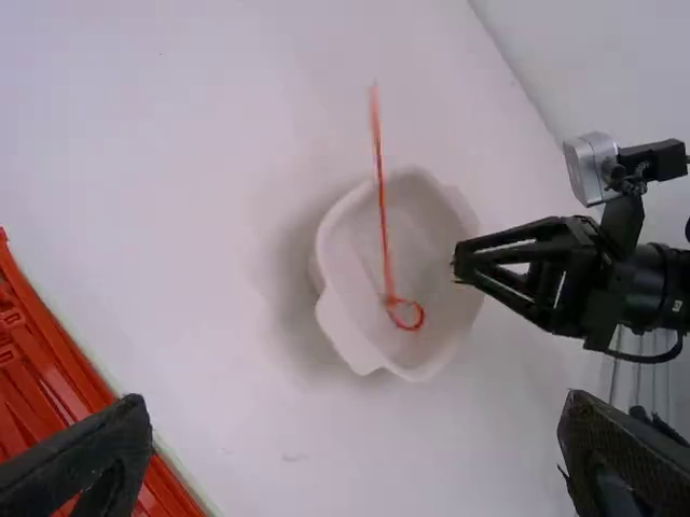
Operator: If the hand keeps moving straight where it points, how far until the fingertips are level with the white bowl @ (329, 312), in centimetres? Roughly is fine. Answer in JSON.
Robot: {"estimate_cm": 15}
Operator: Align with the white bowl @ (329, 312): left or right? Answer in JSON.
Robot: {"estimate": "left"}
